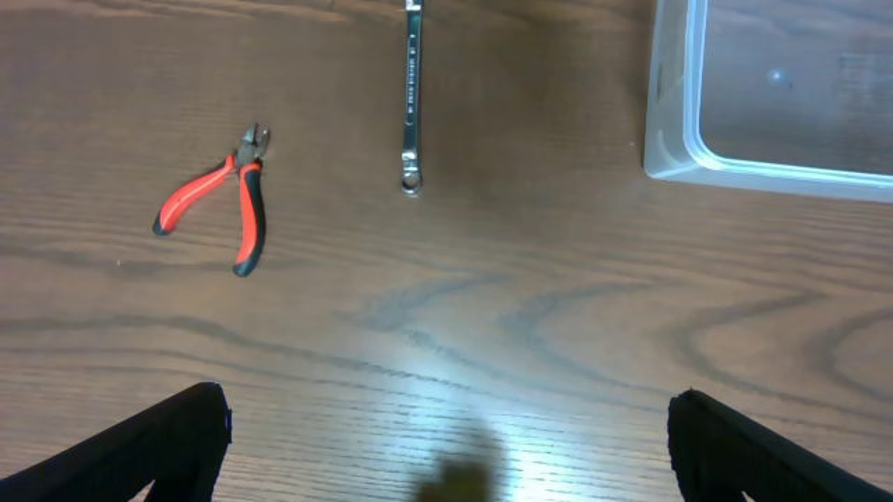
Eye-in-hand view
How far do the arm's fingertips sit from the silver wrench? Answer in centimeters. Roughly is fine. Format: JSON
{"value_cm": 25}
Robot, how far forward along the approach axis is the pliers from your fingertips? Answer in centimeters. Roughly is fine. Format: JSON
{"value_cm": 26}
The pliers right of the gripper? Format: JSON
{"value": false}
